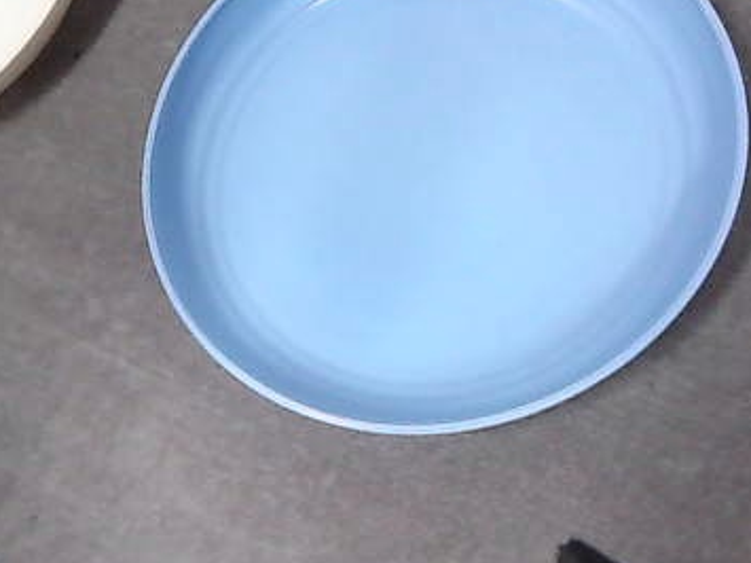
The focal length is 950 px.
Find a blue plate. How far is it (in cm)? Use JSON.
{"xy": [449, 142], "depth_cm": 33.9}
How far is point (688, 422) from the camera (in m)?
0.298
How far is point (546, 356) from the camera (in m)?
0.305
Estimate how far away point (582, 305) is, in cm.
30.9
